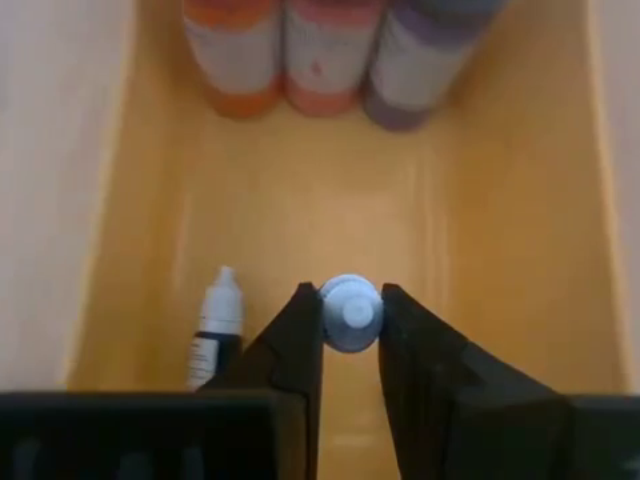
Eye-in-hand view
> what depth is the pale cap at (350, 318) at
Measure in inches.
3.6 in
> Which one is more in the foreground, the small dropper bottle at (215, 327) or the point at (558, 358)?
the point at (558, 358)
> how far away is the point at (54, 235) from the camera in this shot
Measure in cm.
17.7 cm
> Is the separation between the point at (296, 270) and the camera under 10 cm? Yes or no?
no
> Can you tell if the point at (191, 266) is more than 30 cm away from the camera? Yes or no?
no
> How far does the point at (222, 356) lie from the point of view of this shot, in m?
0.155 m
